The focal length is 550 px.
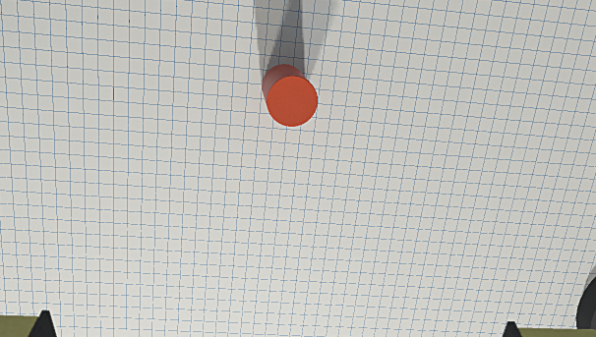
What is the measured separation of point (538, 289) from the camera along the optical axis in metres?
0.396

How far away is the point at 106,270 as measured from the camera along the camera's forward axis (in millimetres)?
356

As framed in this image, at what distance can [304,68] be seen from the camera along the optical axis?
33.2cm

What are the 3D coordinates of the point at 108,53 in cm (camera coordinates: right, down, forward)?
(-10.9, -6.6, 31.7)

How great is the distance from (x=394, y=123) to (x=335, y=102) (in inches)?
1.57

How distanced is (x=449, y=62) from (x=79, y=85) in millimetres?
220

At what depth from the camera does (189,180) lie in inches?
13.55

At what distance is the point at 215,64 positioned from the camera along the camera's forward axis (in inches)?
12.81

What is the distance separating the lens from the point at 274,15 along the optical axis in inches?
12.65

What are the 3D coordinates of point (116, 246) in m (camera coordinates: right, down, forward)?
(-0.117, 0.050, 0.351)

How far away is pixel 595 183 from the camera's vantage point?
376 millimetres

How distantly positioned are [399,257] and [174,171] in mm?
161

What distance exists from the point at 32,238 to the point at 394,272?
0.782 feet

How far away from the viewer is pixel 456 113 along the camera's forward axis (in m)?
0.351
